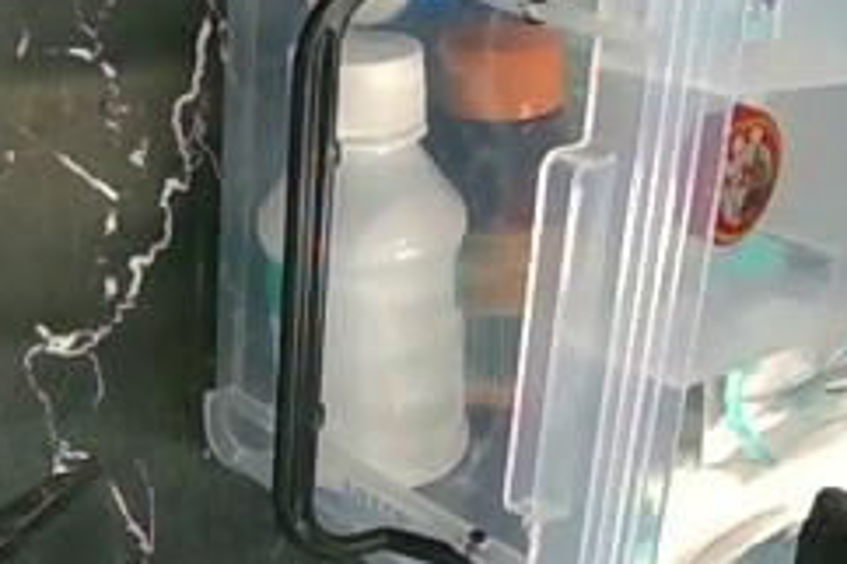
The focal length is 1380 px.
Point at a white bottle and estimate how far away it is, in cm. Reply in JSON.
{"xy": [393, 397], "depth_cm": 29.6}
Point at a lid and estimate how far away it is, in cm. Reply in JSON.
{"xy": [386, 75], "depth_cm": 28.1}
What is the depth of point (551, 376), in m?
0.229
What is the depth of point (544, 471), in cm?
23.3
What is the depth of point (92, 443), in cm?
30.7
